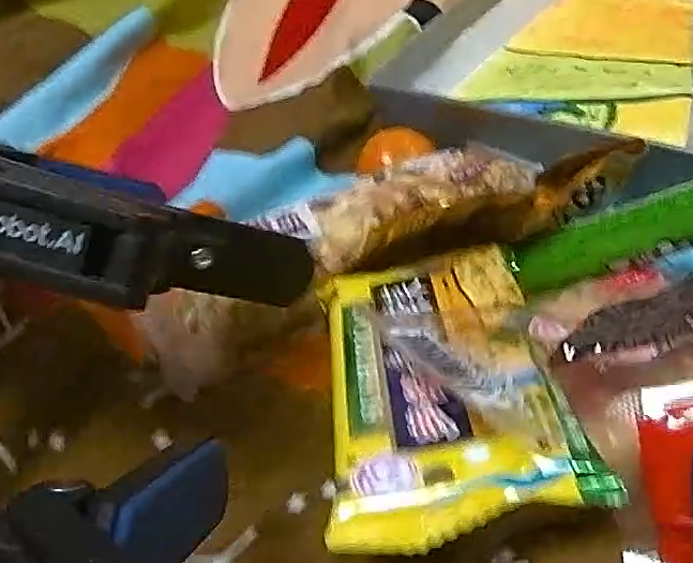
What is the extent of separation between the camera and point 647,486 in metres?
0.15

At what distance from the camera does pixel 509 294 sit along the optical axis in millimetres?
204

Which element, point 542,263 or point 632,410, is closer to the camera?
point 632,410

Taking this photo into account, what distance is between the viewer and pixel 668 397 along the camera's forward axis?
15.9cm

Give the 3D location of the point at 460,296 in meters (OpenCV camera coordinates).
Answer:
(0.029, 0.004, 0.206)

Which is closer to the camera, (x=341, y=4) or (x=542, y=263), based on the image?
(x=542, y=263)

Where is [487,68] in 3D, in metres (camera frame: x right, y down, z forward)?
(0.069, -0.106, 0.383)

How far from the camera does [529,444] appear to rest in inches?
6.03

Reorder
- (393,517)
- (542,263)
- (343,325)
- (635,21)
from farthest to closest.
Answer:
(635,21) > (542,263) > (343,325) > (393,517)

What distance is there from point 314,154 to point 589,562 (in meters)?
0.23

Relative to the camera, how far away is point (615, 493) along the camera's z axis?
0.15 m

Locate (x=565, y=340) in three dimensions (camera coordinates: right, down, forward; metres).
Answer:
(0.050, 0.014, 0.180)

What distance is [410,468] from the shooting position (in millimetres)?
157

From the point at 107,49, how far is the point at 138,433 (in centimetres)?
24.8

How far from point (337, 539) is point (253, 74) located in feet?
1.04

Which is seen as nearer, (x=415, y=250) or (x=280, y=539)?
(x=280, y=539)

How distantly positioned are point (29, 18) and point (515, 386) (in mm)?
406

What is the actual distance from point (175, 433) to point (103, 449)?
0.02 meters

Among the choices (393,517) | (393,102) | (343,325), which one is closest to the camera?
(393,517)

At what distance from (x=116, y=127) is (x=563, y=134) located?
0.21 meters

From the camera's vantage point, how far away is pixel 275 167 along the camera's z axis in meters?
0.34

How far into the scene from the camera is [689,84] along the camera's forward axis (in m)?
0.32

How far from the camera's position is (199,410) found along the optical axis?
0.722 ft
